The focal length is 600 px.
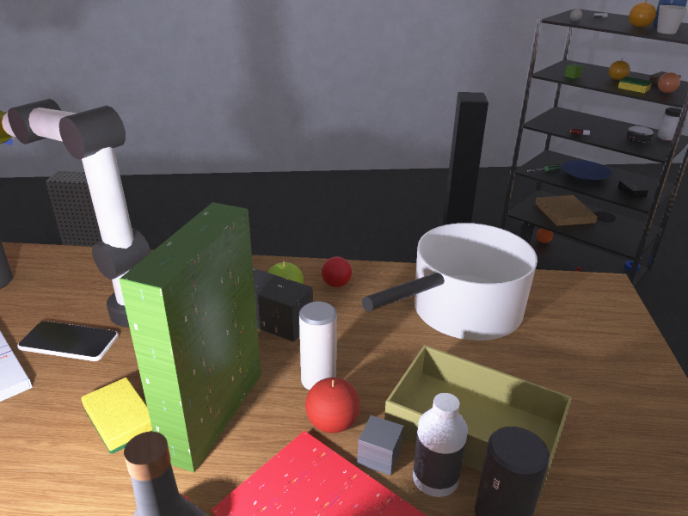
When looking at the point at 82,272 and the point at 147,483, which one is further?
the point at 82,272

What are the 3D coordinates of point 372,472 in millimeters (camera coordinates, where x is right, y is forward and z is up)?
(37, 777, -276)

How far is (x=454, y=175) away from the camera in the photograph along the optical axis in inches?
87.85

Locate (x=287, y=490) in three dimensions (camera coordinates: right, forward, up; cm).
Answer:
(-6.9, 74.0, -28.6)

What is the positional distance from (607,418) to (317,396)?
418 millimetres

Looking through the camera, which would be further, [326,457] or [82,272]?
[82,272]

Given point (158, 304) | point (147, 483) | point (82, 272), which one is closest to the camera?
point (147, 483)

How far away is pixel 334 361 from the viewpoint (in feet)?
2.89

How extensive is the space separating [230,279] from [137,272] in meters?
0.14

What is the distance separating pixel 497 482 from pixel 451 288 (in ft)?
1.19

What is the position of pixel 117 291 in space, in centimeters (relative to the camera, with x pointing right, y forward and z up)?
(-37.6, 100.1, -5.5)

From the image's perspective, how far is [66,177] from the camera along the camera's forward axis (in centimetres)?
248.4

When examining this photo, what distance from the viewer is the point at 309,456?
78.5 cm

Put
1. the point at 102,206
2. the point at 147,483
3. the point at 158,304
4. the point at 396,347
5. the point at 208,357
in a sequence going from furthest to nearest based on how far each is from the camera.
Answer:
the point at 396,347 → the point at 102,206 → the point at 208,357 → the point at 158,304 → the point at 147,483

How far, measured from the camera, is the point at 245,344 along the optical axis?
33.34 inches

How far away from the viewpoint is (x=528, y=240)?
8.618 feet

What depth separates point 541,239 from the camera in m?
2.66

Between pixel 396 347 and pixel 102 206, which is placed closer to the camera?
pixel 102 206

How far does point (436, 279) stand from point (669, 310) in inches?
68.22

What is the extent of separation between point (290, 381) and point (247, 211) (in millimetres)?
288

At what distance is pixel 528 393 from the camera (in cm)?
84.8

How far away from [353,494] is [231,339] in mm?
250

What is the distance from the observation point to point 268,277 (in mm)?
1024
